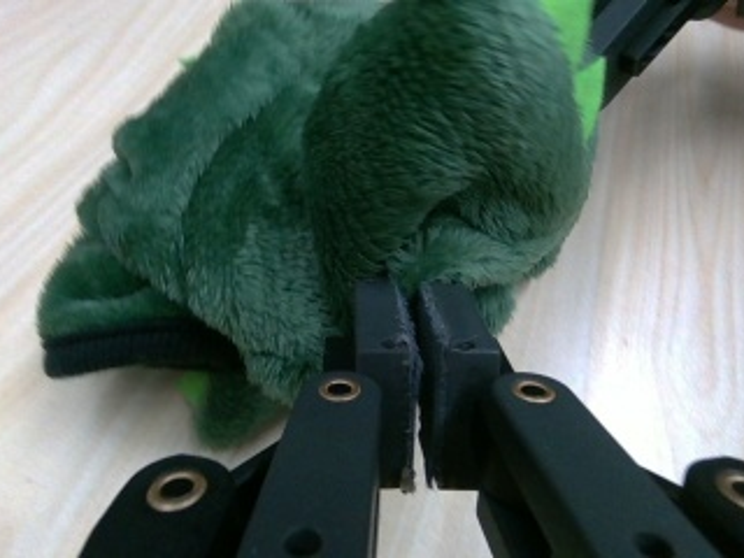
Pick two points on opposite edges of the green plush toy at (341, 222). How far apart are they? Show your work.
Actual span ≈ 11.0 cm
Edge pixels: (82, 222), (573, 222)
Span in the image = 573 - 82 = 491 px
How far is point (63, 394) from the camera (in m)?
0.147
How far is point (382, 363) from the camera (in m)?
0.078
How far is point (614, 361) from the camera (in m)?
0.160
